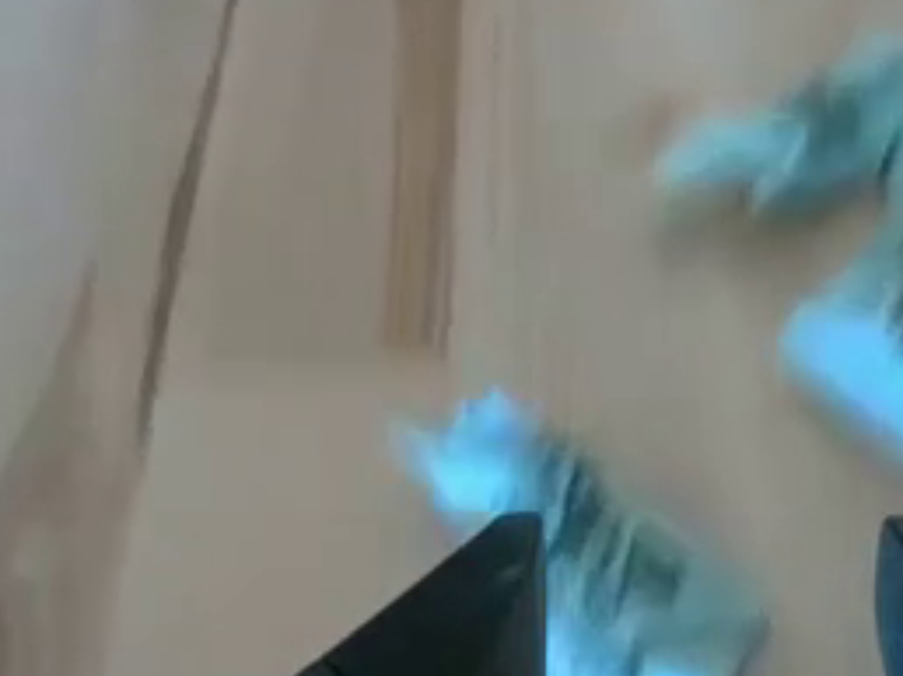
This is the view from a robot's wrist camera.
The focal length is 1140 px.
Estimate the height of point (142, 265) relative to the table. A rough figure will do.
0 inches
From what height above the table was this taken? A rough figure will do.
5 inches
